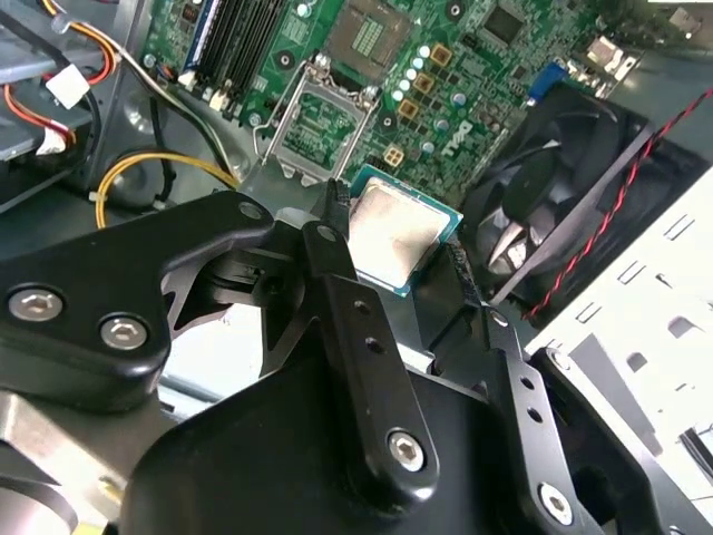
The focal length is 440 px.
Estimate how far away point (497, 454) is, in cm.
7.7
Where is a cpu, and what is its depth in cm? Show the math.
Location: (402, 229)
Edges: (367, 276), (413, 189)
Size in the image = √((413 - 367)² + (276 - 189)²) = 98 px
Physical size ≈ 3.4 cm
Depth = focal length · physical size / size in the image = 440 · 3.4 / 98 = 15.3 cm
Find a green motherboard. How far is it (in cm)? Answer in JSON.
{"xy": [490, 67], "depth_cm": 27.4}
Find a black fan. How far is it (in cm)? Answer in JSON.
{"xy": [568, 167], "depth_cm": 19.5}
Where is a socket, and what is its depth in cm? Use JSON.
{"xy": [322, 119], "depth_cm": 29.3}
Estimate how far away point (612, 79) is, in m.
0.244
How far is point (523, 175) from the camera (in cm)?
21.7
